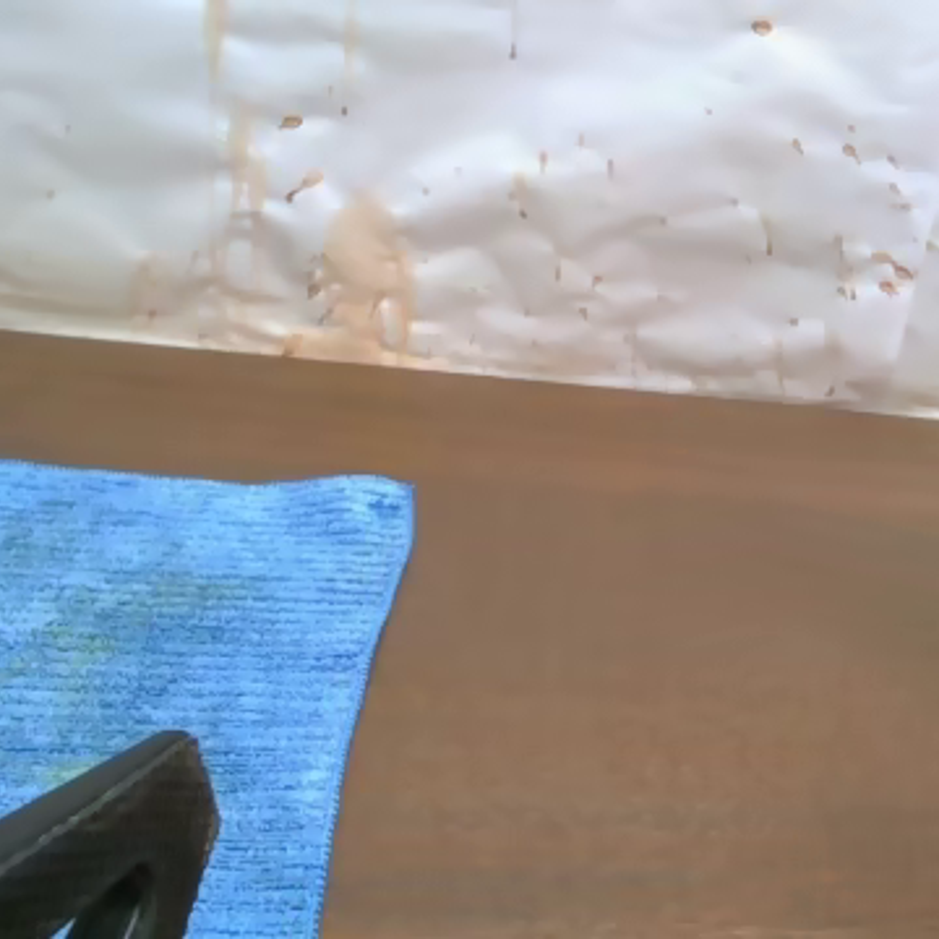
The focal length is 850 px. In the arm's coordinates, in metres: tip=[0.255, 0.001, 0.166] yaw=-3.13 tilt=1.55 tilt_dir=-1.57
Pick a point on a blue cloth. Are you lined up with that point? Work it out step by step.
Blue cloth: at (45, 611)
Spot straight below the gripper: below the image
Offset right in the image ≈ -0.220 m
Offset up in the image ≈ 0.198 m
Image right, in the arm's axes = (cos(yaw), sin(yaw)) = (cos(-3.13), sin(-3.13)) = (-1.000, -0.012)
Image up, in the arm's axes = (-sin(yaw), cos(yaw)) = (0.012, -1.000)
Move = offset right × image right + offset up × image up = -0.220 × (-1.000, -0.012) + 0.198 × (0.012, -1.000) = (0.222, -0.195) m
Goal = tip + move = (0.255, 0.001) + (0.222, -0.195) = (0.477, -0.194) m
Length of the move = √(0.222² + (-0.195)²) = 0.295 m
Lined up (within 0.02 m)? 0.295 ≥ 0.02, so no
